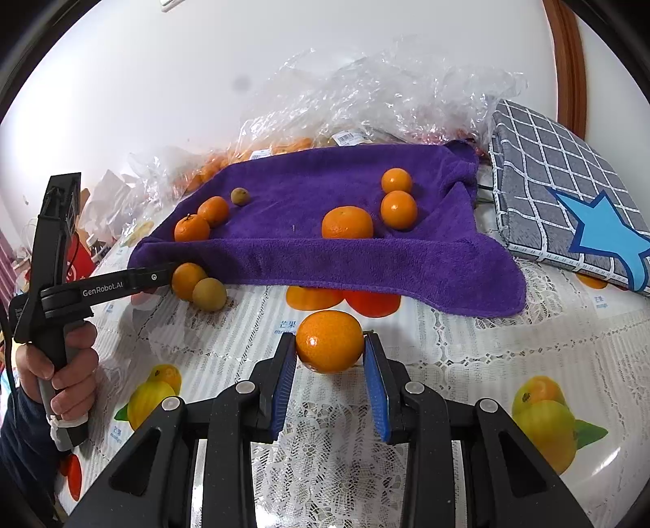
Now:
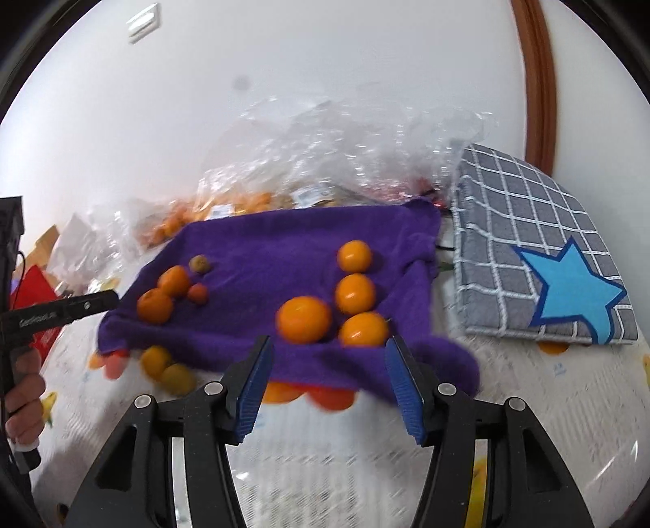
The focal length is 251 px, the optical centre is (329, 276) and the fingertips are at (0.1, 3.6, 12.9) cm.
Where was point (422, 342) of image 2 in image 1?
[468, 238]
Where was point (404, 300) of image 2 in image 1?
[446, 214]
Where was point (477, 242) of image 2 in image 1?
[514, 179]
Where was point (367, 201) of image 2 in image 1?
[407, 142]
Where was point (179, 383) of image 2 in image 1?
[212, 298]
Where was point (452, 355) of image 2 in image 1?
[498, 257]
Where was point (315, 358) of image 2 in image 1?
[362, 250]
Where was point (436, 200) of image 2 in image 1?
[473, 144]
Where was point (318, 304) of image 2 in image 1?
[363, 212]
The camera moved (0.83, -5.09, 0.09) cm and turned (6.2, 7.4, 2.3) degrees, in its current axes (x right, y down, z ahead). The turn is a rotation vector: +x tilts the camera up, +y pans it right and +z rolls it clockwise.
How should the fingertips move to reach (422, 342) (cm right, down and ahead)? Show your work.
Same point in image 1: (468, 238)
Lens distortion: too large to triangulate
Estimated depth ≈ 14.1 cm
Right of the camera ≈ 5.6 cm
Down from the camera ≈ 4.0 cm
From the fingertips = (right, down, depth) − fingertips = (5.6, 4.0, 14.1) − (0.1, 3.6, 12.9) = (5.5, 0.4, 1.2) cm
Would the fingertips close on that exact spot? no
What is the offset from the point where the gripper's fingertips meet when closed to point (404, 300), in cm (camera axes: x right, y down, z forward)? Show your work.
Same point in image 1: (446, 214)
Lens distortion: too large to triangulate
Estimated depth ≈ 19.2 cm
Right of the camera ≈ 5.9 cm
Down from the camera ≈ 1.9 cm
From the fingertips = (right, down, depth) − fingertips = (5.9, 1.9, 19.2) − (0.1, 3.6, 12.9) = (5.8, -1.7, 6.3) cm
Would the fingertips close on that exact spot? no
